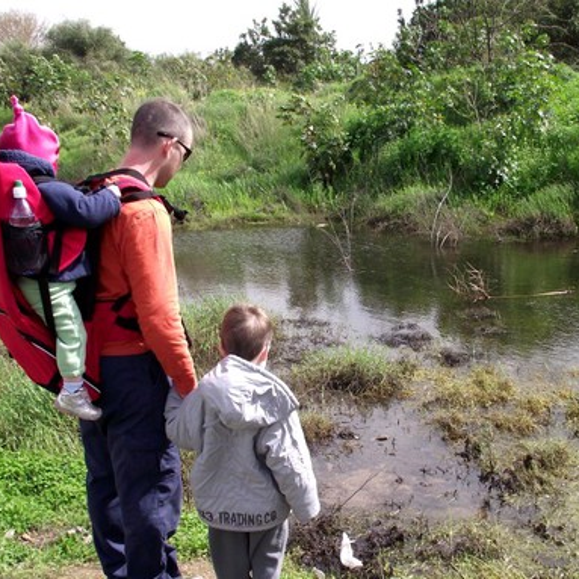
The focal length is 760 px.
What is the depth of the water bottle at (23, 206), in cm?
224.0
